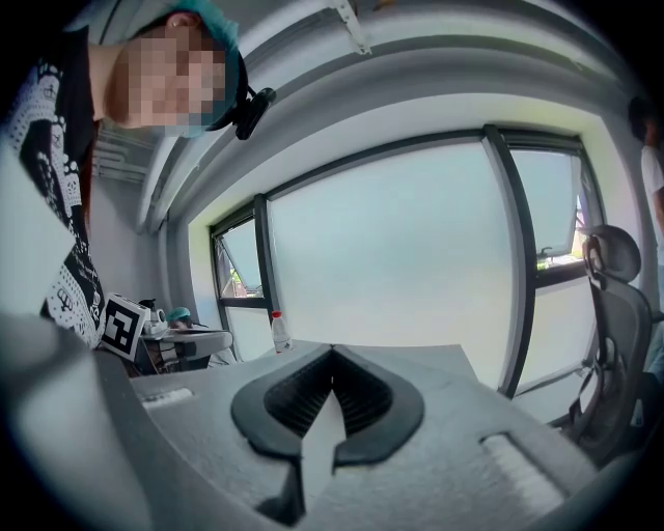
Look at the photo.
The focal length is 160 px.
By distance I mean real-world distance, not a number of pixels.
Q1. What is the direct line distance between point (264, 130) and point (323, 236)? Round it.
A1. Around 80 cm

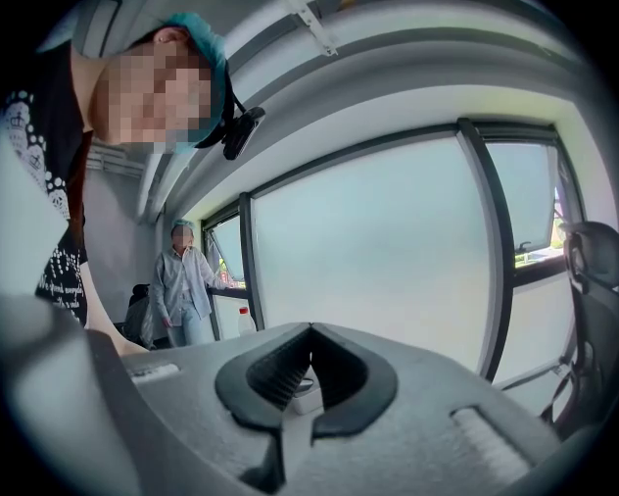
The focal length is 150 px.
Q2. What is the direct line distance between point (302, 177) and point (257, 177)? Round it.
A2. Around 34 cm

